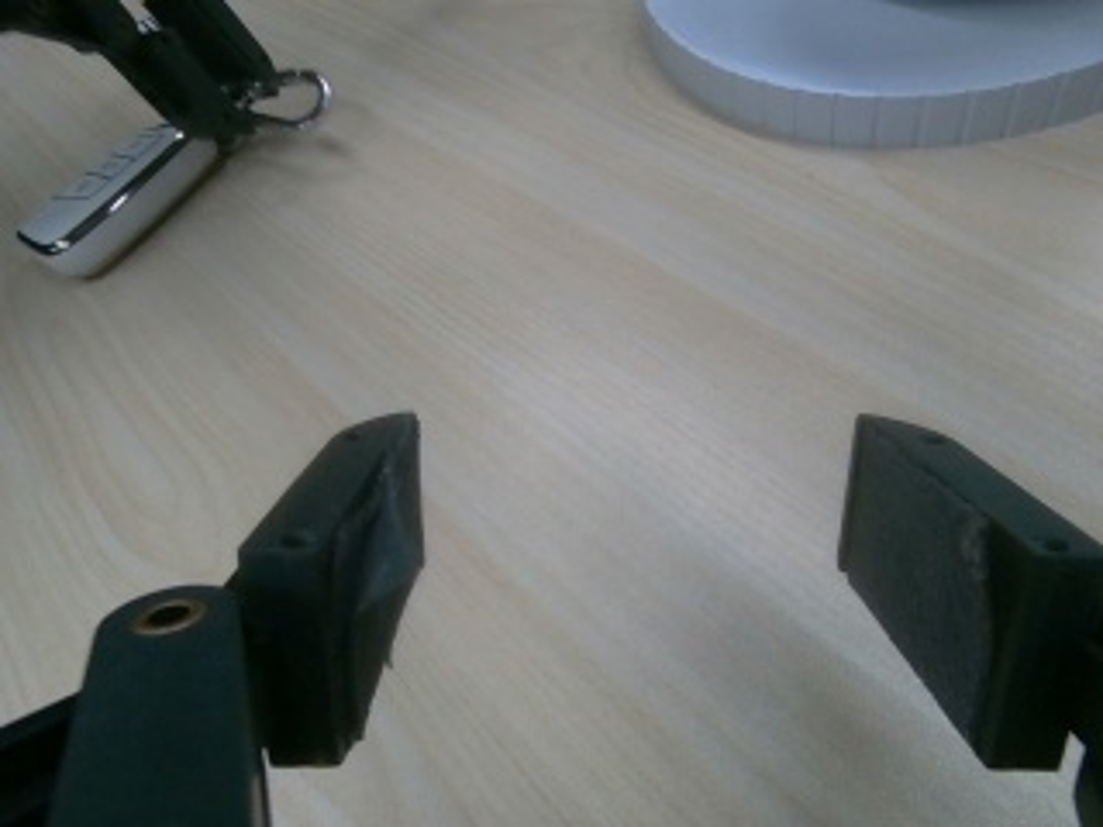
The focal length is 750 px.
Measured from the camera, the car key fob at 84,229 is 234 mm away.
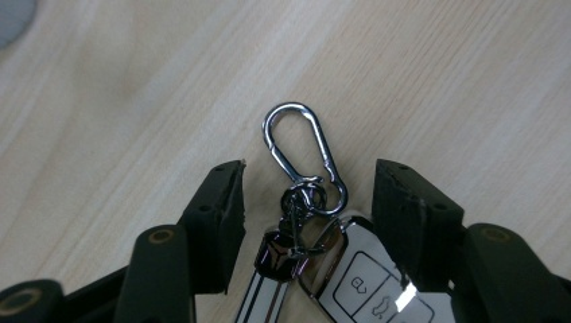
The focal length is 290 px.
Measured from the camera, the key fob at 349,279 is 102 mm away.
